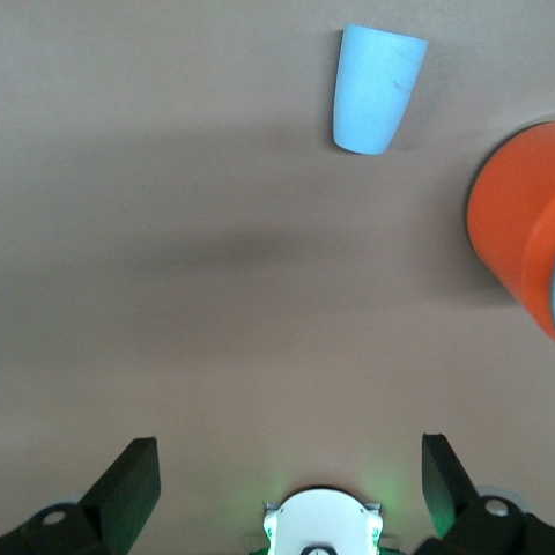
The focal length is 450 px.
1. Would shoving the light-blue cup leftward bring it closer to the middle of the picture?
yes
2. If the gripper and the light-blue cup were listed in the camera's left-to-right order, would the light-blue cup come first?
no
